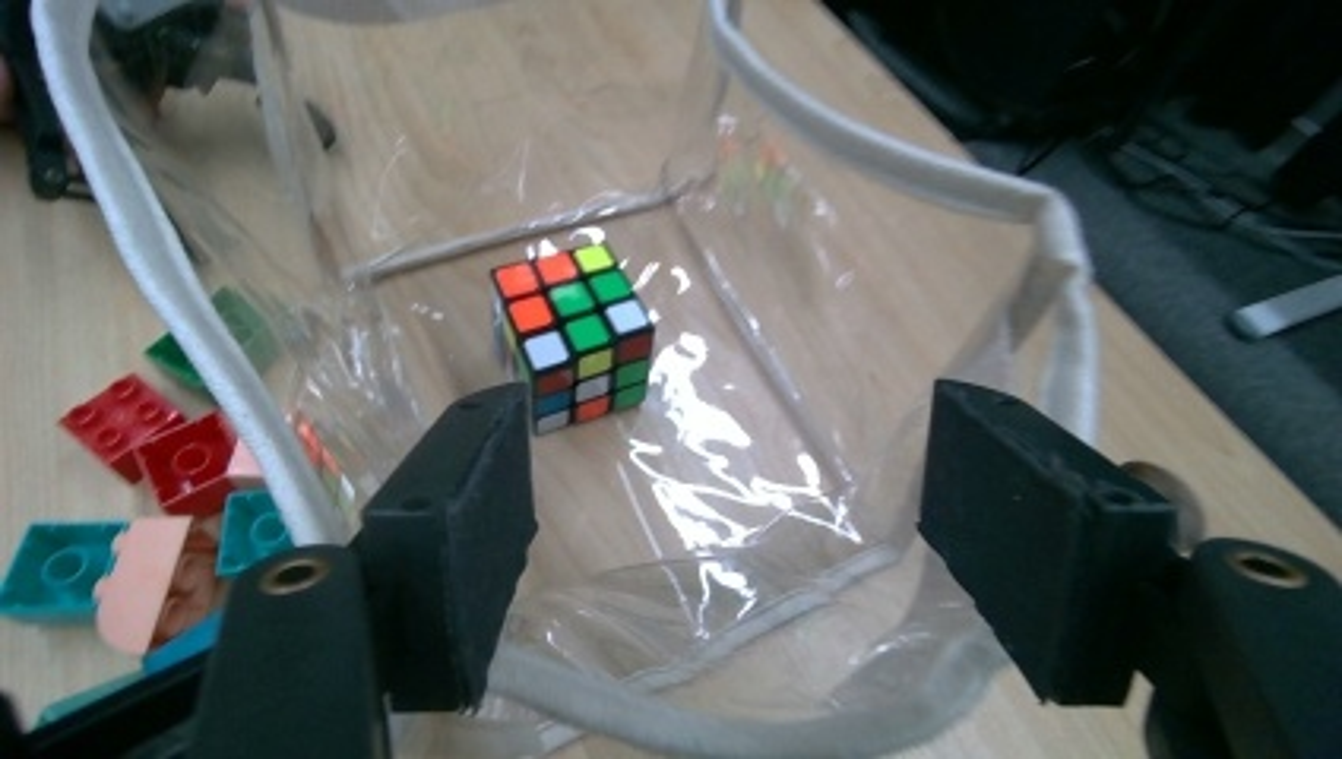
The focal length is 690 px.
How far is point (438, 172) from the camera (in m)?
0.40
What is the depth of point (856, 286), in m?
0.40
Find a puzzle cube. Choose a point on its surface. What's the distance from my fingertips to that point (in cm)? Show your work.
Where the fingertips would meet: at (724, 432), depth ≈ 11.2 cm
Puzzle cube: at (574, 324), depth ≈ 28.3 cm
Forward = object depth - fingertip depth = 28.3 - 11.2 = 17.1 cm
Right of the fingertips ≈ -4.8 cm
Down from the fingertips ≈ -3.2 cm
Straight-line distance = sqrt(forward^2 + right^2 + down^2) = sqrt(17.1^2 + (-4.8)^2 + (-3.2)^2) = 18.0 cm
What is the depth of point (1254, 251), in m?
1.55
